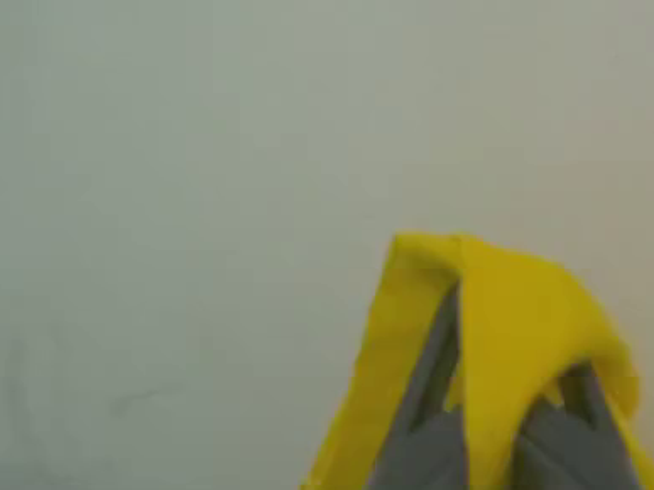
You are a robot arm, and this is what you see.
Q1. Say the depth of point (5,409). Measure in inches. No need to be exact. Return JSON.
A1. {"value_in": 12}

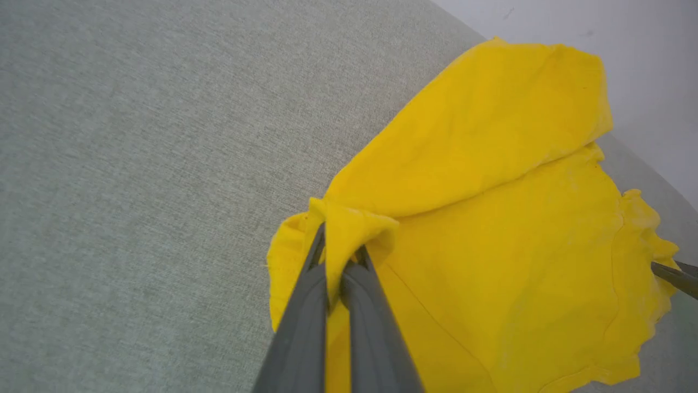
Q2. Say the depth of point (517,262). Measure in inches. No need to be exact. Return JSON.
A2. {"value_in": 7}

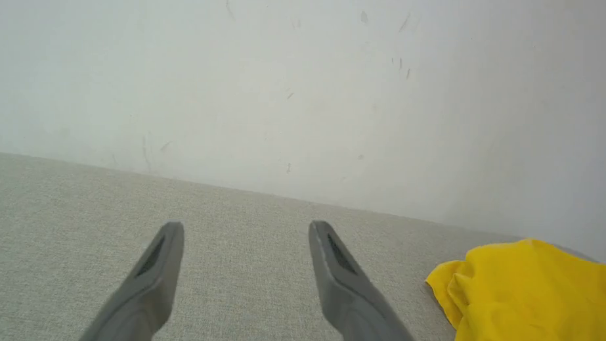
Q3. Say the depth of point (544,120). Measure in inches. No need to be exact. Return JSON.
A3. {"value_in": 25}

